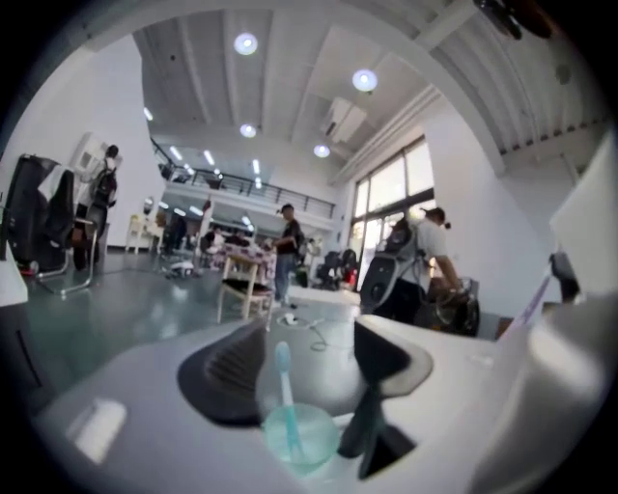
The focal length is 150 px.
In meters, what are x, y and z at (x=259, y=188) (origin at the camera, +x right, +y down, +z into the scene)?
(-2.004, -2.345, 5.422)

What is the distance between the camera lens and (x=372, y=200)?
448.6cm

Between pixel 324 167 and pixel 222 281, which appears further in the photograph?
pixel 324 167

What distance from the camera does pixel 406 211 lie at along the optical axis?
10.241ft

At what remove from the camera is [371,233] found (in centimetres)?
431.5

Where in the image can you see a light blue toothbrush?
(287, 388)

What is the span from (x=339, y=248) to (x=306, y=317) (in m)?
3.755

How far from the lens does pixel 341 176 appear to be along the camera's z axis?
5644mm

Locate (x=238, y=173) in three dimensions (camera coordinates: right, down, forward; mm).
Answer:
(-2880, -3034, 5247)

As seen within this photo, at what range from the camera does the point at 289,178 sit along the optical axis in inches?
219.22

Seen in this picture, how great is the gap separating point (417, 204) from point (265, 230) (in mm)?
5316

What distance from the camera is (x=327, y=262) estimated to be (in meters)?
3.881

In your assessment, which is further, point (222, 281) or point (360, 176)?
point (360, 176)

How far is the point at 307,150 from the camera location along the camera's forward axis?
5.623 m

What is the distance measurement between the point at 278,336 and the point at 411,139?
512.5cm

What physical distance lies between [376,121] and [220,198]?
6108mm

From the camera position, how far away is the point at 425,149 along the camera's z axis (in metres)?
2.583

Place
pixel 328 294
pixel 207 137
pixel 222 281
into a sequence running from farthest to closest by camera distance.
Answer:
pixel 207 137
pixel 328 294
pixel 222 281
